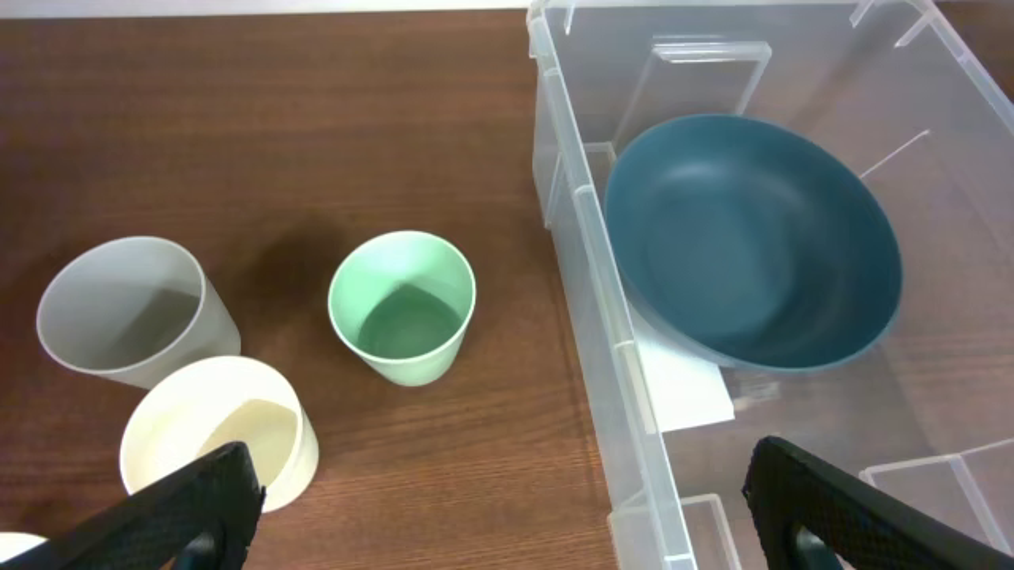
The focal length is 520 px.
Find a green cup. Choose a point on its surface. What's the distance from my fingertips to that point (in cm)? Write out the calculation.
Where the fingertips would meet: pixel (503, 468), depth ≈ 9.5 cm
Green cup: pixel (403, 284), depth ≈ 32.8 cm
Ahead = object depth - fingertip depth = 32.8 - 9.5 = 23.3 cm
Right of the fingertips ≈ -6.6 cm
Down from the fingertips ≈ -3.5 cm
Total distance = √(ahead² + right² + down²) = √(23.3² + (-6.6)² + (-3.5)²) = 24.5 cm
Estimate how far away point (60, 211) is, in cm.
37.4
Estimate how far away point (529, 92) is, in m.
0.467
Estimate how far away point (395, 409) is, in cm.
32.9
